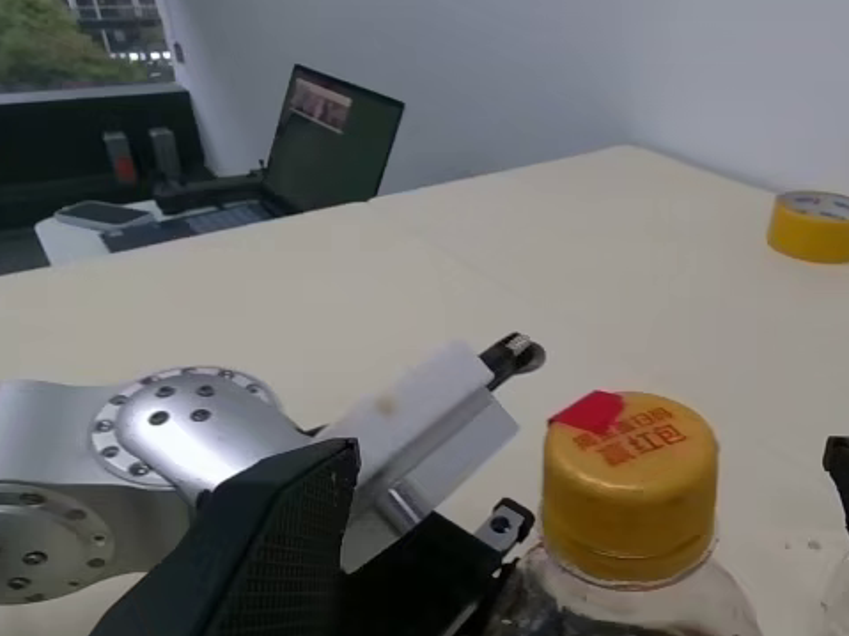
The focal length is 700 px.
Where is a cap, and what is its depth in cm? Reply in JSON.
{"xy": [630, 482], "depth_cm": 10.0}
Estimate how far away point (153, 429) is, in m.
0.208
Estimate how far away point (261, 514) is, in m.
0.072
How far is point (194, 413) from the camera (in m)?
0.212
